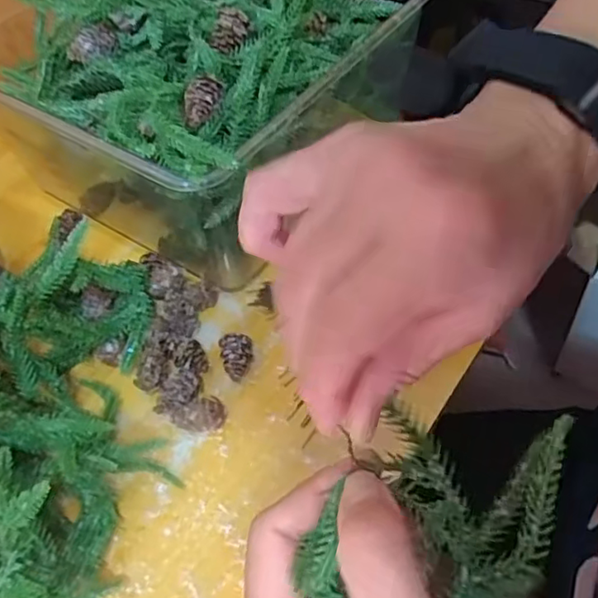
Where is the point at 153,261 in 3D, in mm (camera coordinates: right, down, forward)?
(-118, -31, 497)

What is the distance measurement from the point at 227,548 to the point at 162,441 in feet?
0.283

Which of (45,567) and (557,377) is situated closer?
(45,567)

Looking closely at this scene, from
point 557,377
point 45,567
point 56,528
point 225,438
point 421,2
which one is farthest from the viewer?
point 557,377

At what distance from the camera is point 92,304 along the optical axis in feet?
1.486

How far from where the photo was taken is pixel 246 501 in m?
0.388

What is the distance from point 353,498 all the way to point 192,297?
1.000 feet

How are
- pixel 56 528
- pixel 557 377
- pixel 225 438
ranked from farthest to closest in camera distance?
pixel 557 377
pixel 225 438
pixel 56 528

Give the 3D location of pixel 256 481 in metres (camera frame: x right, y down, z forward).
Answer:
(-0.027, 0.118, 0.396)

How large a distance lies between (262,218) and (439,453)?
0.104 meters

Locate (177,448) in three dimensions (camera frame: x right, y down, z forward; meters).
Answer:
(-0.081, 0.100, 0.413)

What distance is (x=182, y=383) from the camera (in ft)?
1.383

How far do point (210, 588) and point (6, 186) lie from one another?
0.427 meters

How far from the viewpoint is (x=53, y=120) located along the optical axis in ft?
1.348

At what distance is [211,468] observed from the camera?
15.87 inches

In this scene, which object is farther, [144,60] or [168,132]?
[144,60]

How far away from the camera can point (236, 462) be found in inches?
15.93

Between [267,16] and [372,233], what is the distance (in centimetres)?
31.8

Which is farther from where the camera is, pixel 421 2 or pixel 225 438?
pixel 421 2

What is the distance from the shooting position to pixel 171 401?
417 millimetres

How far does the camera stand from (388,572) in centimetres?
17.1

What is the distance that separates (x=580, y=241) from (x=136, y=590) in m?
0.760

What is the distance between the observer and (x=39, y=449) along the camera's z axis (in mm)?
391
